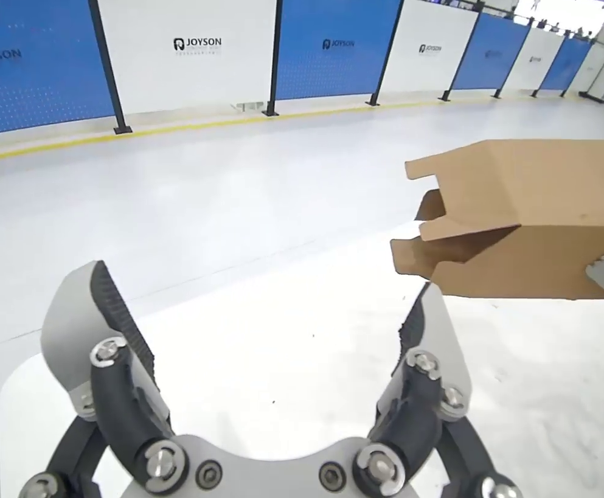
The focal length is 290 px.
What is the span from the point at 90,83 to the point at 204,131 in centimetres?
90.7

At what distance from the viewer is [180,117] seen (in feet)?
8.936

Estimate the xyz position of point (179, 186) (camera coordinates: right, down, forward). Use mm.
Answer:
(-810, -417, 1877)

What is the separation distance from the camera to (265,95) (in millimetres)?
2882

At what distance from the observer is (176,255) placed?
1.423 metres

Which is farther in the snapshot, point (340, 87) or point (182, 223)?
point (340, 87)

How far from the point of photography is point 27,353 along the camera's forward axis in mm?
959

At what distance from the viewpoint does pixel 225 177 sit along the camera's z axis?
6.678 feet

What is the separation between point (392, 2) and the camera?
10.051 feet

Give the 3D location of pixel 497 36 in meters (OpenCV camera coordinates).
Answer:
(2.635, -2.866, 4.158)

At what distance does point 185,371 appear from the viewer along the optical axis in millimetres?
336

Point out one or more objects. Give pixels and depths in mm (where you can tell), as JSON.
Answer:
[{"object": "pale floor", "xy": [194, 199], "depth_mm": 1792}, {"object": "carton", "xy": [546, 235]}]

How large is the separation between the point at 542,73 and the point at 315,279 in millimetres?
6813

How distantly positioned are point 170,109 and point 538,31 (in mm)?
5400

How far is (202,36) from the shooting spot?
2.269m

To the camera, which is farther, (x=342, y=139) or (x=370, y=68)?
(x=370, y=68)

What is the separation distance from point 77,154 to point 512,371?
2663 mm

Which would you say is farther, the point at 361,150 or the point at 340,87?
the point at 340,87
